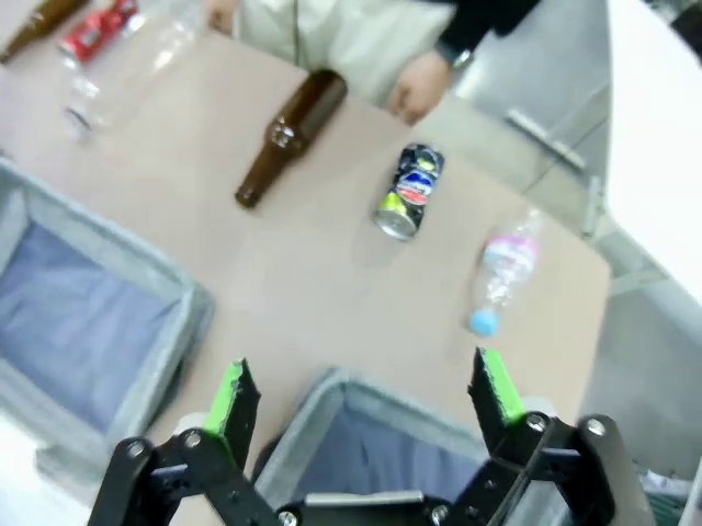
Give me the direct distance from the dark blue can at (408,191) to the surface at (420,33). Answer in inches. Around 11.5 in, point to point.
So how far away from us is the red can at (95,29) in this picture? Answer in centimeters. Around 38.6 cm.
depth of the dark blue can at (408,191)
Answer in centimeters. About 42.2 cm from the camera.
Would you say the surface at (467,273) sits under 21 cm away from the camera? no
